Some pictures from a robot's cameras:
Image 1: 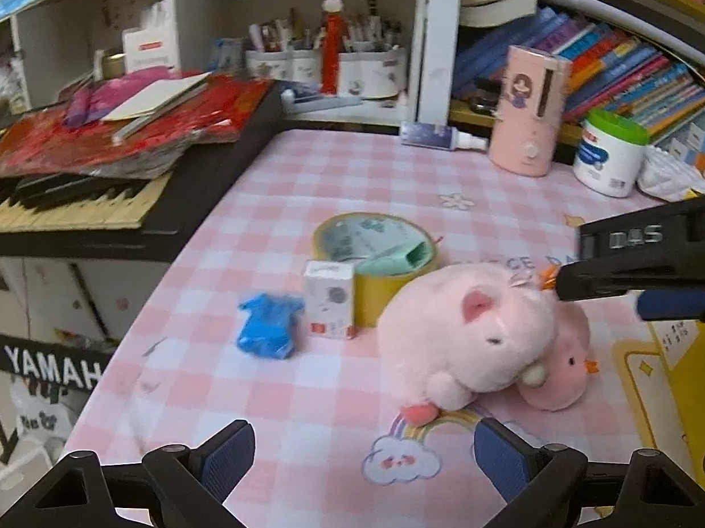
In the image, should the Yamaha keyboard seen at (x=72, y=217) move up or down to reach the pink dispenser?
up
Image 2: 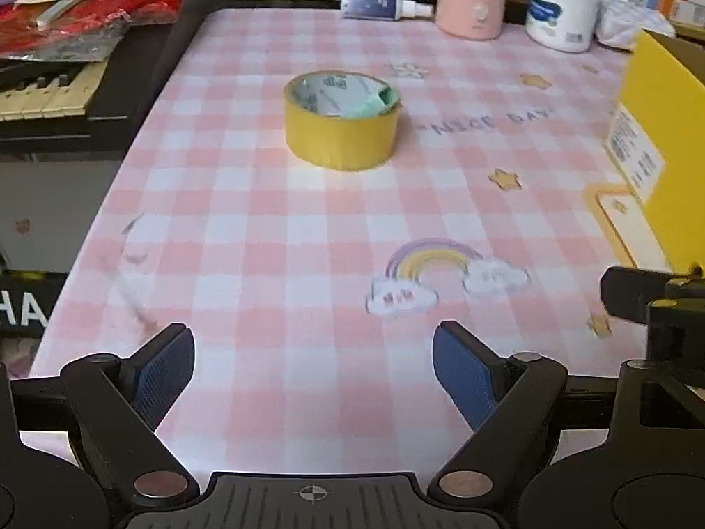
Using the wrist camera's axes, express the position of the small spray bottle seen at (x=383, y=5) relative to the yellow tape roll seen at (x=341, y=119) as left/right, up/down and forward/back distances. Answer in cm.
6.6 right, 19.1 up and 25.7 forward
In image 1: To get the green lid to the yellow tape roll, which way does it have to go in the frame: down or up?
down
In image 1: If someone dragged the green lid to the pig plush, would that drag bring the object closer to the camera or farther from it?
closer
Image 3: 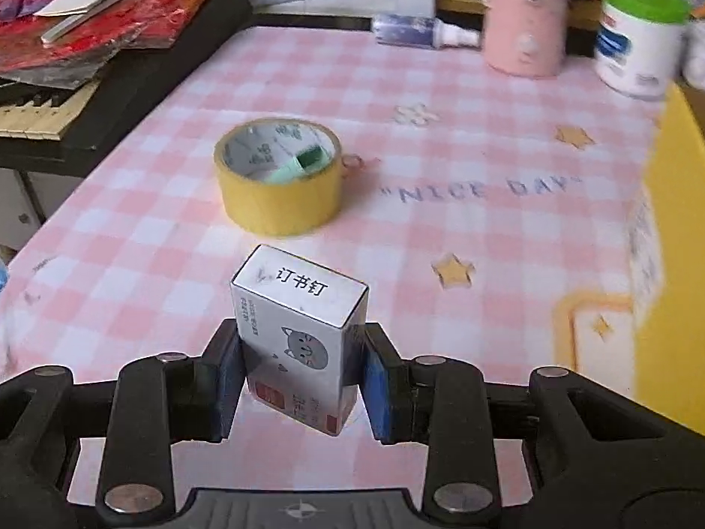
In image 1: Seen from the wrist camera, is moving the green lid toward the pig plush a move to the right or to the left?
left
